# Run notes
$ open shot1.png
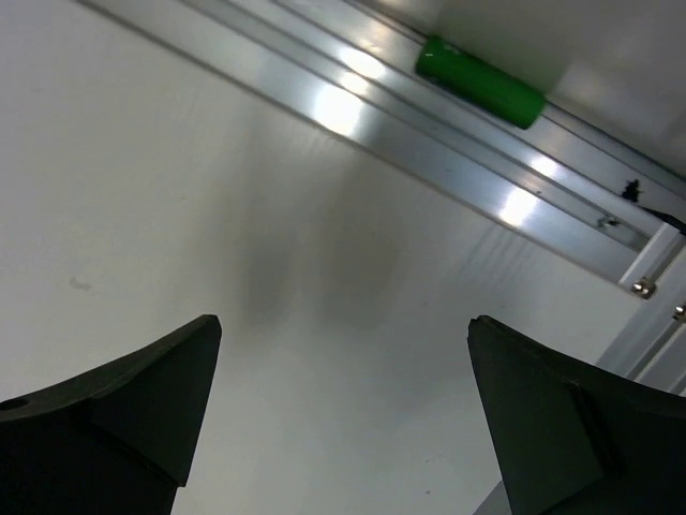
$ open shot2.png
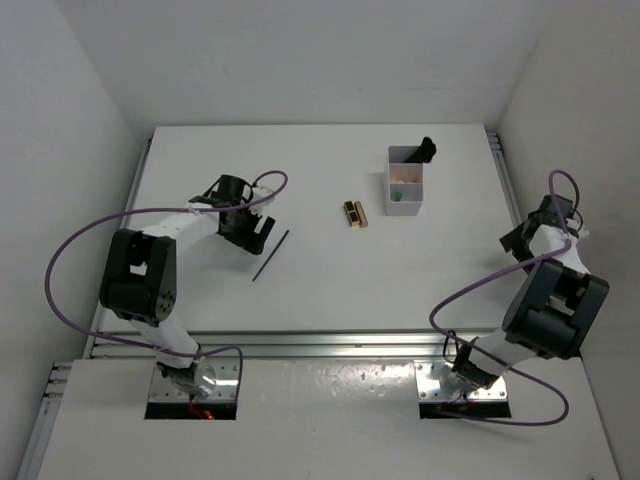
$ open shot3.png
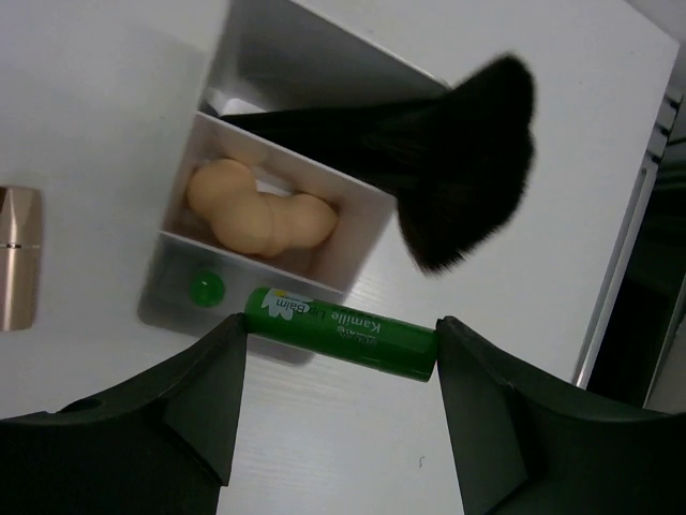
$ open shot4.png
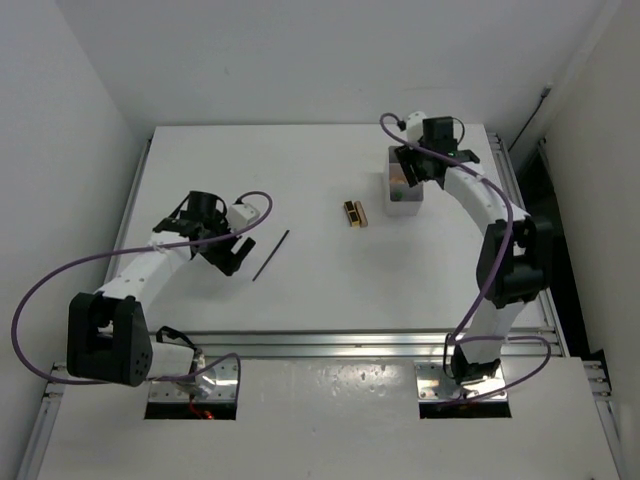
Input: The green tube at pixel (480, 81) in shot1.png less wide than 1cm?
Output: no
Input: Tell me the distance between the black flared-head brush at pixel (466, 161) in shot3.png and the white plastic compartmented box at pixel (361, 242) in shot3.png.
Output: Somewhere around 7.6cm.
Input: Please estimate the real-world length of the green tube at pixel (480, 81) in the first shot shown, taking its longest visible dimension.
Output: Somewhere around 6.7cm.
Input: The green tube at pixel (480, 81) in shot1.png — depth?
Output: It's roughly 20.6cm from the lens.
